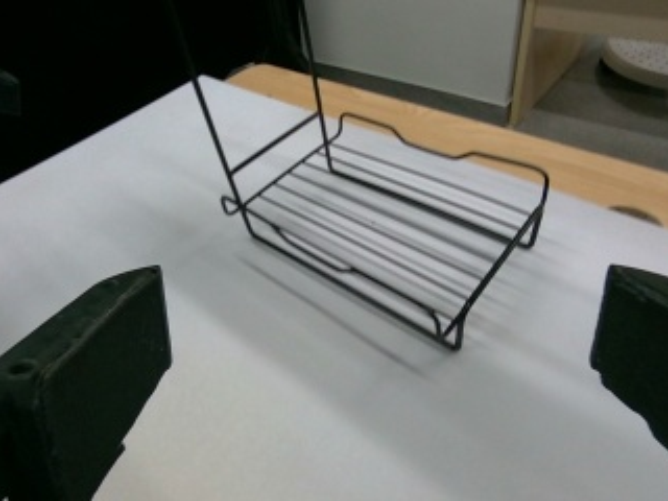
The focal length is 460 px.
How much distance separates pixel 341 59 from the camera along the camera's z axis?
1794 mm

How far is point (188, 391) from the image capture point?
0.292 meters

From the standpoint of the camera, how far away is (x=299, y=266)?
1.169ft

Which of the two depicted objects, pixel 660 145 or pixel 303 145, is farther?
pixel 660 145

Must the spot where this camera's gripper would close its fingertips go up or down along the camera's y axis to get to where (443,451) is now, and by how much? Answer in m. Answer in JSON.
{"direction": "down", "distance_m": 0.103}

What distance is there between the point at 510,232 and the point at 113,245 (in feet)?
1.111

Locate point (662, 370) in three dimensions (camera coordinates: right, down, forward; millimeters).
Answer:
(56, 20, 76)

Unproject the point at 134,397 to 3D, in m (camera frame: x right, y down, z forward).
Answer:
(-0.034, 0.025, 0.078)

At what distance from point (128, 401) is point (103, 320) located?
0.016m

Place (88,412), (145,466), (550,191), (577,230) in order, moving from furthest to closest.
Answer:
(550,191), (577,230), (145,466), (88,412)

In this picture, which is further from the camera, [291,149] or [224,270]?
[291,149]

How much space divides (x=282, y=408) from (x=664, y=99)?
5.827ft

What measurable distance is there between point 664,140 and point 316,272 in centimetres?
146.8

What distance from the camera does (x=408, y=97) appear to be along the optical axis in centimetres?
163.1

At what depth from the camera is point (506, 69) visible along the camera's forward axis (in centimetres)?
140.0

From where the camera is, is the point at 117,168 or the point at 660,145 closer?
the point at 117,168

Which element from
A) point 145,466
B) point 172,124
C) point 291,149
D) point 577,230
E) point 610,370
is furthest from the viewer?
point 172,124

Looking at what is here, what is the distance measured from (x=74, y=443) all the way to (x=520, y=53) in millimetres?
1552

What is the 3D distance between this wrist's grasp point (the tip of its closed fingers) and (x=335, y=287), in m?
0.225

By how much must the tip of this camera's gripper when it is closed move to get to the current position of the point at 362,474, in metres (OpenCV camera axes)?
(0.005, 0.114, 0.130)

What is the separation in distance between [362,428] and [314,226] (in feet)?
0.587

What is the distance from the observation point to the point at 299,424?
0.266m

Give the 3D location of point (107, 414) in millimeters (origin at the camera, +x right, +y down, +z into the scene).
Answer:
(-35, 26, 71)

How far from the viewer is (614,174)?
0.405 m

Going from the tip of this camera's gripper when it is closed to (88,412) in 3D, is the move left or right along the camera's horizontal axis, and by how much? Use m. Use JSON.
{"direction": "left", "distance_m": 0.046}

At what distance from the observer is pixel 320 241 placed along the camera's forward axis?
0.373 metres

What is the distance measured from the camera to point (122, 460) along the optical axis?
10.46 inches
